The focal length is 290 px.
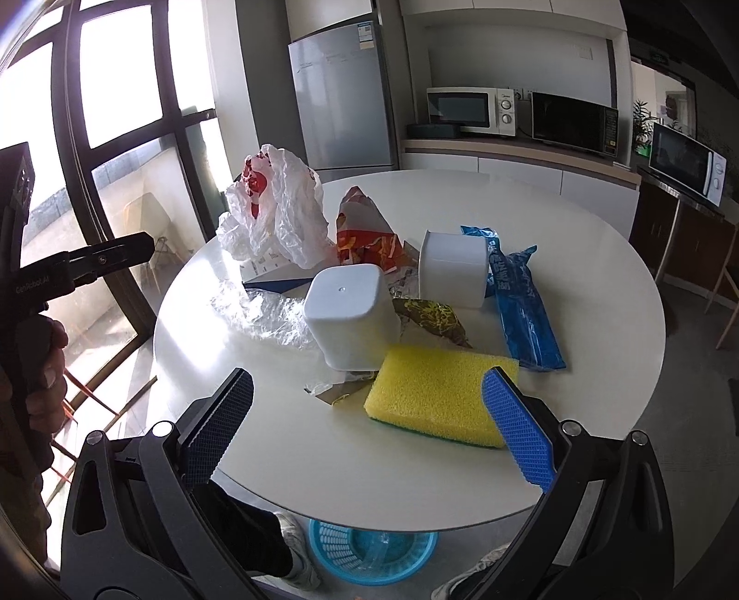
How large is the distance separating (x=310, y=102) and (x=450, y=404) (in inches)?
59.21

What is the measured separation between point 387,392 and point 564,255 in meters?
0.303

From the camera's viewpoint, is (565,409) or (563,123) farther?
(563,123)

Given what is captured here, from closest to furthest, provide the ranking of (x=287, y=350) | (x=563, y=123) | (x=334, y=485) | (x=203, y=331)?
(x=334, y=485)
(x=287, y=350)
(x=203, y=331)
(x=563, y=123)

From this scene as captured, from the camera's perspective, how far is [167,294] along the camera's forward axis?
357 mm

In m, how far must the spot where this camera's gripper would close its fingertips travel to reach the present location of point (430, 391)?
0.053

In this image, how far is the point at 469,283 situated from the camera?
225 mm

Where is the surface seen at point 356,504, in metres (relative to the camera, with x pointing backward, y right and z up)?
(-0.129, -0.006, -0.122)

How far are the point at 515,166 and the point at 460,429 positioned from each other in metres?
1.223

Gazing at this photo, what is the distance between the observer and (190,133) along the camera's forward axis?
129.5 centimetres

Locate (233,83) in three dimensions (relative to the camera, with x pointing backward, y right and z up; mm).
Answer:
(-1137, -755, 1169)

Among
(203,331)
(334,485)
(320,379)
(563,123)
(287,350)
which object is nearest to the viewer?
(334,485)

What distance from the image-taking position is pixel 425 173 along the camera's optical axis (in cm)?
68.4

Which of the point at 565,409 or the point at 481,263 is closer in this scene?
the point at 565,409

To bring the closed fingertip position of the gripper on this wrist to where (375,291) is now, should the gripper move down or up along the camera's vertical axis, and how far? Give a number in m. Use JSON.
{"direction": "up", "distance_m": 0.037}

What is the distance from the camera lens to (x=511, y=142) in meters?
1.030

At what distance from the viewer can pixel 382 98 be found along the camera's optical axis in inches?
41.84

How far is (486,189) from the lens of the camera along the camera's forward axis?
54.7 centimetres

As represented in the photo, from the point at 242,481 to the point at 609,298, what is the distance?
37.7 cm

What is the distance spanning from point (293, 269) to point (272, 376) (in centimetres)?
13.2

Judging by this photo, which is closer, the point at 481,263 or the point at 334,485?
the point at 334,485

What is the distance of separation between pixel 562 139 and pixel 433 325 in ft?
4.283

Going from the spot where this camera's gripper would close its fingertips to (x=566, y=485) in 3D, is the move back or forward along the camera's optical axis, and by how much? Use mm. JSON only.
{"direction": "back", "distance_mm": 86}

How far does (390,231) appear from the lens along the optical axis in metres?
0.279

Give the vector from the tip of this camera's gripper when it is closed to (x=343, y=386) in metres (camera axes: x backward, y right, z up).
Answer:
(-0.058, -0.018, -0.029)

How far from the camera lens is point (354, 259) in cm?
27.3

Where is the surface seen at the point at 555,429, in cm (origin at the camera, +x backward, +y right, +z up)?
(-6.5, 5.7, -4.2)
